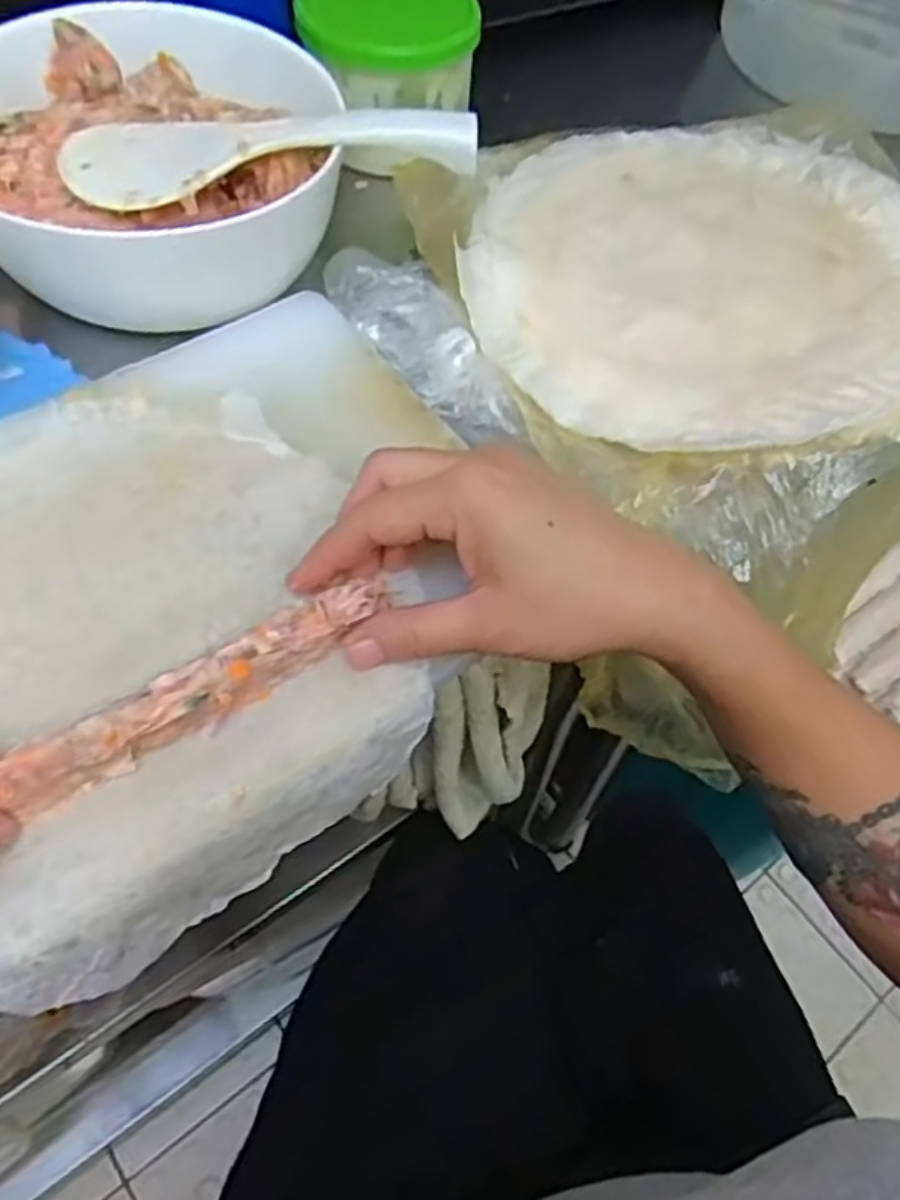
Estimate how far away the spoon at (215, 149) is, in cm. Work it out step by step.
Edge pixels: (59, 172), (478, 146)
Actual size across the line of sight: about 19.4 cm
Size in the image = sqrt((478 - 59)^2 + (172 - 146)^2) = 420 px
Focal length: about 870 px
Distance = focal length * actual size / size in the image = 870 * 19.4 / 420 = 40.2 cm
